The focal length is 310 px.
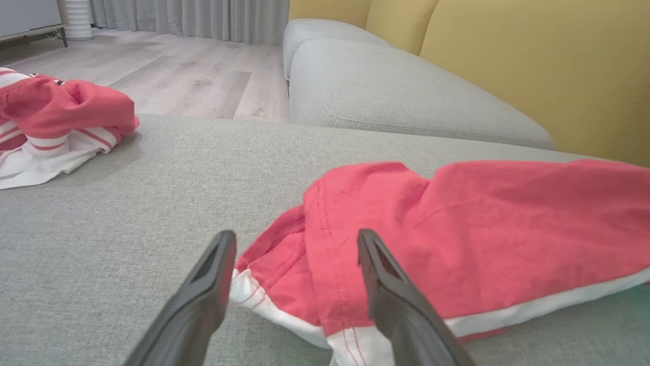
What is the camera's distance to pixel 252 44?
11.232ft

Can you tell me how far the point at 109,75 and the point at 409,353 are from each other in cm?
228.1

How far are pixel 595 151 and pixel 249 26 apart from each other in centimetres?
345.6

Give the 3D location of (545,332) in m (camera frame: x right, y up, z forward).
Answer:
(0.138, -0.093, 0.193)

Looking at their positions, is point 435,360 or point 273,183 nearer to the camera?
point 435,360

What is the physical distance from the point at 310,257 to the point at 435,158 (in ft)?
0.835

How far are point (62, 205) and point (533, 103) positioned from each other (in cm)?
101.3

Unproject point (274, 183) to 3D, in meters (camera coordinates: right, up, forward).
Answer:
(-0.046, -0.001, 0.280)

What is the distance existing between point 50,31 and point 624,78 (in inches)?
131.32

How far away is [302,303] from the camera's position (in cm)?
15.8

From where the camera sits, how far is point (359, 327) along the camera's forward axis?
15.0 centimetres

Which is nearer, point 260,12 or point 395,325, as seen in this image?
point 395,325

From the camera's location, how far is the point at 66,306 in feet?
0.496

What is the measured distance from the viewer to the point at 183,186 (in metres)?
0.257

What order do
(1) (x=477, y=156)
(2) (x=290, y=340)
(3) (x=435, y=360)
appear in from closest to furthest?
(3) (x=435, y=360), (2) (x=290, y=340), (1) (x=477, y=156)

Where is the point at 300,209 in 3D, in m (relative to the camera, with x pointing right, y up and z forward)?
(-0.018, -0.019, 0.222)

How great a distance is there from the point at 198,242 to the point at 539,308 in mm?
216

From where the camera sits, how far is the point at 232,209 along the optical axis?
239 mm

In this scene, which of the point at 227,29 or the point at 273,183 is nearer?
the point at 273,183

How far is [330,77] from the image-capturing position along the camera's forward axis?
0.848 m

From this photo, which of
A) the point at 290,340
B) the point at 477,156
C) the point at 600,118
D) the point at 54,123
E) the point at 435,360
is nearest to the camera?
the point at 435,360

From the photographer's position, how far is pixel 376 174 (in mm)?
235

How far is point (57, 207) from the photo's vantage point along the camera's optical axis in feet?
0.700
